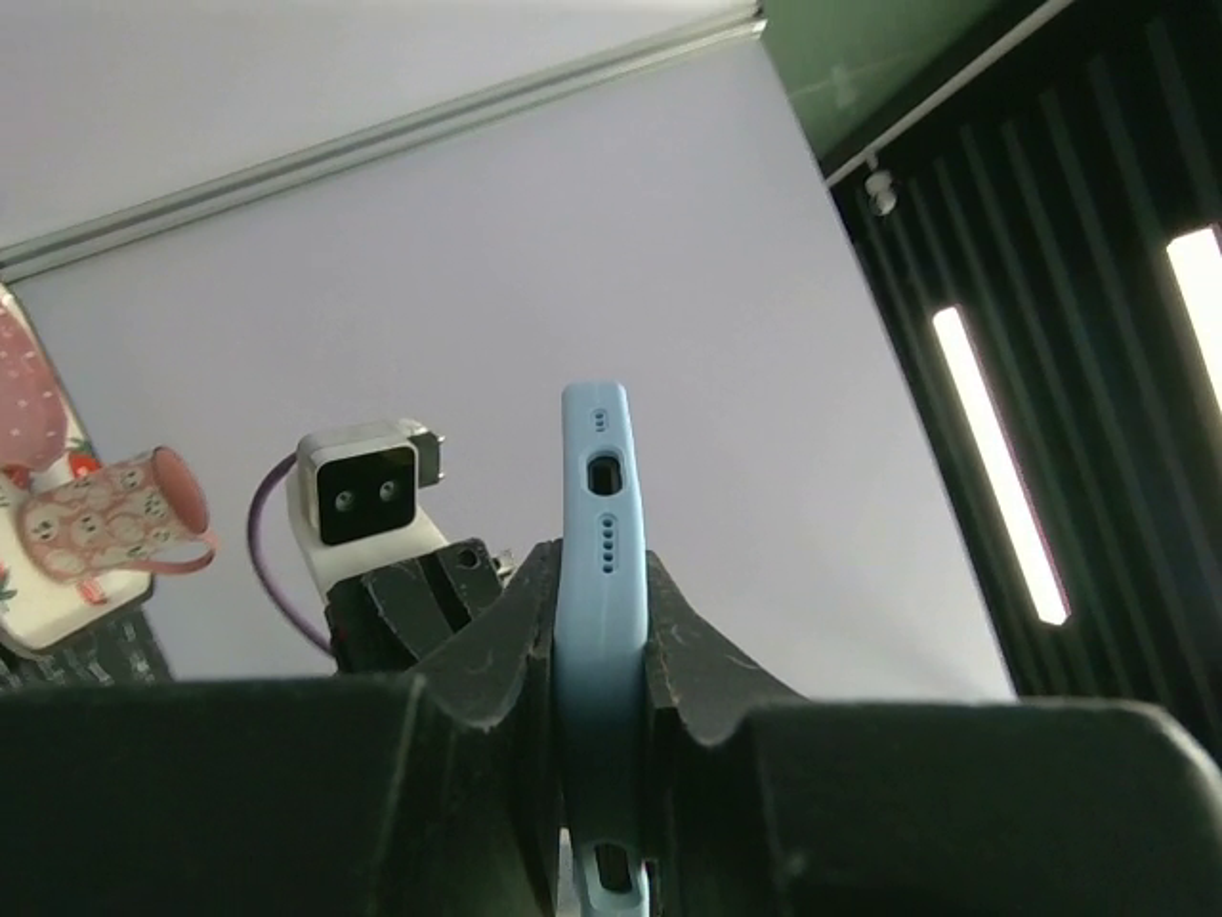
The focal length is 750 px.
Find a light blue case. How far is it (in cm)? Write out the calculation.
Location: (604, 597)
Edges: (554, 649), (644, 649)
Span in pixels = 644 - 554 = 90 px
Actual span ≈ 1.1 cm
Distance from the camera = focal length * actual span / span in pixels = 750 * 1.1 / 90 = 9.2 cm
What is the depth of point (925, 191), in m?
2.382
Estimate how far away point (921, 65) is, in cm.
212.4
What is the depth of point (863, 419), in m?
0.975
